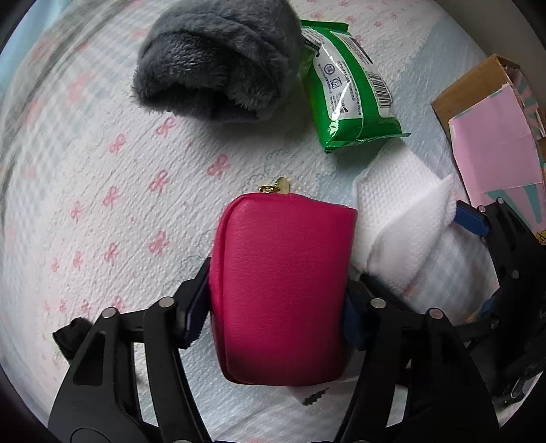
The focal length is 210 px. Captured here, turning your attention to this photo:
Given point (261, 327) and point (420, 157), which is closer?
point (261, 327)

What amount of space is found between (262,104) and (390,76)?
13.0 centimetres

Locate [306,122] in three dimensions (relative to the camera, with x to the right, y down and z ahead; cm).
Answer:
(2.0, -5.4, 12.0)

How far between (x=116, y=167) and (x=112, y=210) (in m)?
0.03

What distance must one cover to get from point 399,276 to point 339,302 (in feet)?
0.21

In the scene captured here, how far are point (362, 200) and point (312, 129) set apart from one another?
5.3 centimetres

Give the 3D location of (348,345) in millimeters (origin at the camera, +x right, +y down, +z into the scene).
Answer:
(36, 64, 80)

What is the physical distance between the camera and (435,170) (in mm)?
132

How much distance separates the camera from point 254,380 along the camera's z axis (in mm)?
71

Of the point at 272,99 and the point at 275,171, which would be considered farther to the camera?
the point at 275,171

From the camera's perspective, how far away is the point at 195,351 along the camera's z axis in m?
0.10

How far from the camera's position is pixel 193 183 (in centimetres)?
10.9

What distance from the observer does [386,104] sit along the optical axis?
99 millimetres

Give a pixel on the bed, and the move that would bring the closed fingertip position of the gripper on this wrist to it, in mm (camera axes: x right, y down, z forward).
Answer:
[102,177], offset (-110, -56, -29)

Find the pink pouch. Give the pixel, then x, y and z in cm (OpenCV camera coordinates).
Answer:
(283, 290), at (0.4, 3.0, 7.6)

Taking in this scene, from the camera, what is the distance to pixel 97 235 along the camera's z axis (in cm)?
9.9

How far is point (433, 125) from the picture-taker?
0.14m

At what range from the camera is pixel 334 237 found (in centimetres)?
8.2

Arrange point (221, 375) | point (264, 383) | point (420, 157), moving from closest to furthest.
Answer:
point (264, 383) → point (221, 375) → point (420, 157)
